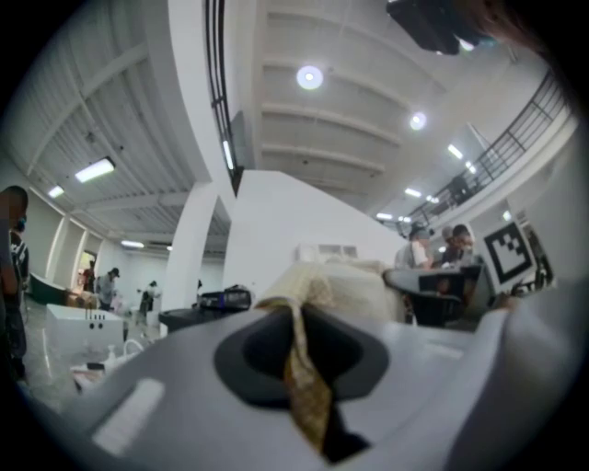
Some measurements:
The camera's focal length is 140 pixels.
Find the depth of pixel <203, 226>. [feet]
I'd estimate 4.3 ft.

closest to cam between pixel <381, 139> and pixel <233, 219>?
Should be pixel <233, 219>.

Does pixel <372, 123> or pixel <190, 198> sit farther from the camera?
Pixel <372, 123> sits farther back.

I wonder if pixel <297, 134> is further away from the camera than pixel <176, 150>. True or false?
True.

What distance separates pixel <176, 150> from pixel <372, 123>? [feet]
It comes to 19.6 ft.

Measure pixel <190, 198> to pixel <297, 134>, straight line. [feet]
Straight line: 15.5 ft.

